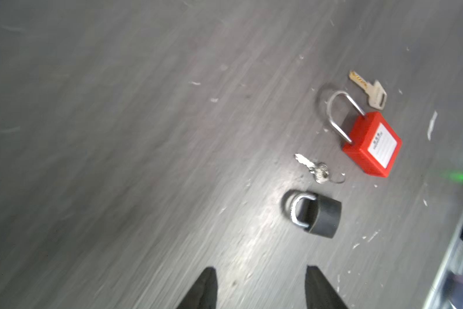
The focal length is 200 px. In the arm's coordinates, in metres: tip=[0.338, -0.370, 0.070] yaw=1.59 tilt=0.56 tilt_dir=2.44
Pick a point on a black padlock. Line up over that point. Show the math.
Black padlock: pixel (321, 215)
Going straight down, the gripper lands at: (229, 236)
Gap right in the image ~ 0.076 m
Gap up in the image ~ 0.009 m
Image right, in the arm's axes = (cos(yaw), sin(yaw)) = (cos(1.59), sin(1.59)) = (-0.019, 1.000)
Image up, in the arm's axes = (-sin(yaw), cos(yaw)) = (-1.000, -0.019)
Move = gap right * image right + gap up * image up = 0.076 * (-0.019, 1.000) + 0.009 * (-1.000, -0.019) = (-0.010, 0.076) m
Target = tip + move = (0.338, -0.370) + (-0.010, 0.076) = (0.328, -0.294) m
Length of the move = sqrt((-0.010)**2 + 0.076**2) = 0.077 m
Lined up to begin with (within 0.02 m)? 0.077 >= 0.02, so no
